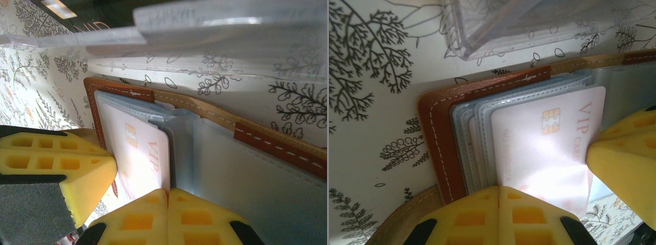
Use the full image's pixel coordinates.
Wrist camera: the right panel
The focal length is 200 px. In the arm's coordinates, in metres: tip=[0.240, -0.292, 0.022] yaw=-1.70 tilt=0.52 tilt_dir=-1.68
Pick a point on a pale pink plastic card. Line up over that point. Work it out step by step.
Pale pink plastic card: pixel (543, 147)
Going straight down, the gripper lands at: (488, 183)
Offset right in the picture ~ 0.022 m
Offset up in the picture ~ 0.022 m
Picture right, in the arm's axes = (cos(yaw), sin(yaw)) = (cos(-1.70), sin(-1.70)) = (-0.129, -0.992)
Picture up, in the arm's axes = (-sin(yaw), cos(yaw)) = (0.992, -0.129)
Move = offset right * picture right + offset up * picture up = 0.022 * (-0.129, -0.992) + 0.022 * (0.992, -0.129) = (0.019, -0.025) m
New position = tip + move = (0.240, -0.292) + (0.019, -0.025) = (0.259, -0.317) m
Length of the move = sqrt(0.019**2 + (-0.025)**2) = 0.031 m
Lined up to begin with (within 0.02 m)? 0.031 >= 0.02, so no
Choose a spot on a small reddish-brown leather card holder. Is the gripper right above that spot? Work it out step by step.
Small reddish-brown leather card holder: pixel (434, 145)
Going straight down, the gripper lands at: (488, 183)
Offset right in the picture ~ -0.023 m
Offset up in the picture ~ 0.031 m
Picture right, in the arm's axes = (cos(yaw), sin(yaw)) = (cos(-1.70), sin(-1.70)) = (-0.129, -0.992)
Picture up, in the arm's axes = (-sin(yaw), cos(yaw)) = (0.992, -0.129)
Move = offset right * picture right + offset up * picture up = -0.023 * (-0.129, -0.992) + 0.031 * (0.992, -0.129) = (0.034, 0.019) m
New position = tip + move = (0.240, -0.292) + (0.034, 0.019) = (0.274, -0.273) m
Length of the move = sqrt(0.034**2 + 0.019**2) = 0.039 m
Lined up (within 0.02 m)? 0.039 >= 0.02, so no
